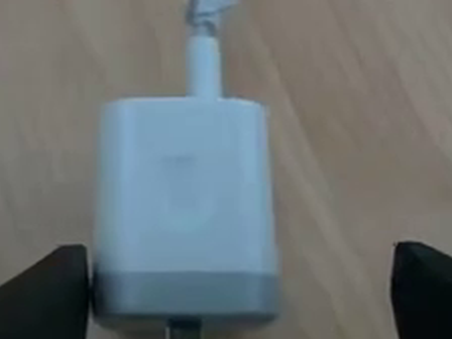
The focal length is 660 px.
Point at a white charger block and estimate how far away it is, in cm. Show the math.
Position in the image: (184, 265)
Edge pixels: (186, 97), (186, 317)
Span in pixels = 317 − 97 = 220 px
Real span ≈ 4.0 cm
Depth = focal length × real span / span in pixels = 660 × 4.0 / 220 = 12.0 cm
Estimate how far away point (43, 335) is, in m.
0.081
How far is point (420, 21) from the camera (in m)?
0.161
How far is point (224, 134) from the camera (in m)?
0.120
